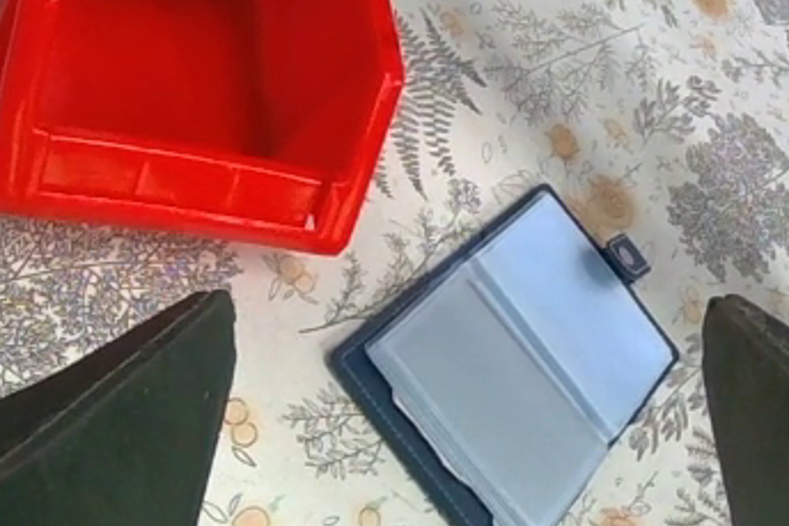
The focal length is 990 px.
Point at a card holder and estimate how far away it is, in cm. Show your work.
Position in the image: (503, 370)
Edges: (444, 261), (600, 460)
Size in pixels = √((600 − 444)² + (460 − 261)²) = 253 px
Real size ≈ 10.1 cm
Depth = focal length × real size / size in pixels = 990 × 10.1 / 253 = 39.5 cm
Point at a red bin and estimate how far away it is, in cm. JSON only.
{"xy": [191, 88], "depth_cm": 37.2}
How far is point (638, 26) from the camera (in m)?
0.599
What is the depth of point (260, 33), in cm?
40.3
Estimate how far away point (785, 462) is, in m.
0.110
